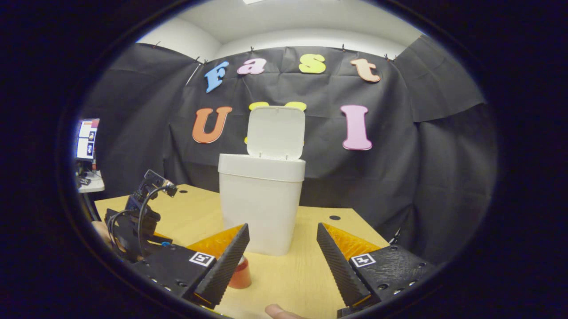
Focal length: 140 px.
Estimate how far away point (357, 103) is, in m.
0.674
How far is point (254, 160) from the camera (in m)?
0.286
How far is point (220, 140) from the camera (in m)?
0.828
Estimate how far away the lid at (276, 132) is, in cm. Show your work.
Physical size: about 19.3 cm
Opposite edges: (247, 130), (304, 134)
Apparent size = sqrt((304 - 247)^2 + (134 - 130)^2) = 57 px
Depth = focal length * physical size / apparent size = 140 * 19.3 / 57 = 47.4 cm
